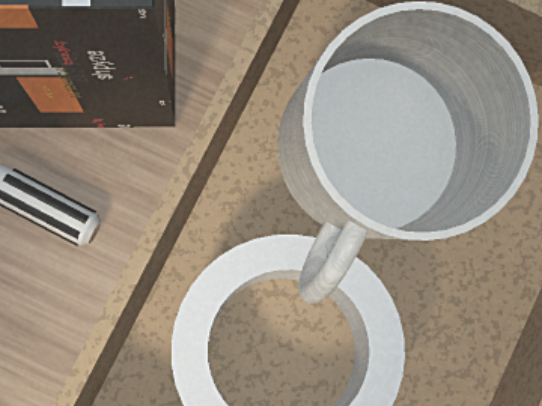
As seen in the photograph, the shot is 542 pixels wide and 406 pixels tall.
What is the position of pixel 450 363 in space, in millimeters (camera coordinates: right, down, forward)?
(94, 84, 485)

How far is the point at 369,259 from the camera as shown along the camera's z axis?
0.492m

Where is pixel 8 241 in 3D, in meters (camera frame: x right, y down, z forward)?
(-0.136, 0.020, 0.486)

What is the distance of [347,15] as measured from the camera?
1.686ft

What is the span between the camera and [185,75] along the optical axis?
50.6 cm

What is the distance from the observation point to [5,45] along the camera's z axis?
1.212 ft

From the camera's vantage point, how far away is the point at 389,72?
1.512ft

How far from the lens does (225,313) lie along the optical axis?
0.483 metres

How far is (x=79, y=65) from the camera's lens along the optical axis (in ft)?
1.296

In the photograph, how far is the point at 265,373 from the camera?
47.9cm

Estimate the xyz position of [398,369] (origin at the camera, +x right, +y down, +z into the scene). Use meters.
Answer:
(0.060, 0.078, 0.435)

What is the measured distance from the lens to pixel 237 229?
0.490 metres
